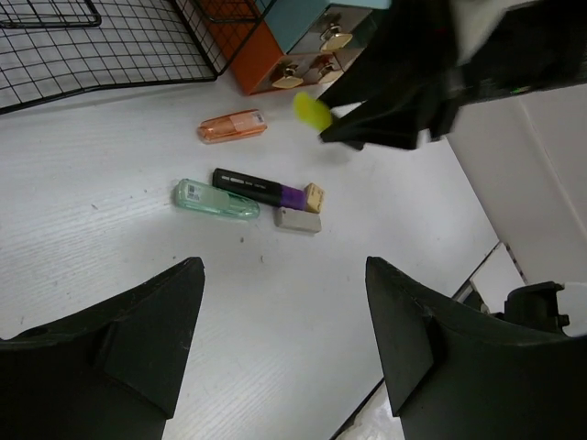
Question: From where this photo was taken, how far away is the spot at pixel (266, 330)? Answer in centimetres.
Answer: It's roughly 33.6 cm from the lens.

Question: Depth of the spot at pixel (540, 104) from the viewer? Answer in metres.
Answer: It's 0.636 m away.

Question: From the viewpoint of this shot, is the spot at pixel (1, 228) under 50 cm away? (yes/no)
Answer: yes

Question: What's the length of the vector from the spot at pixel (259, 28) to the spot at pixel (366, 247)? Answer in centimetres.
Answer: Just about 28.2 cm.

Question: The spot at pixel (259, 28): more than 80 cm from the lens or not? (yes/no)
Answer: no

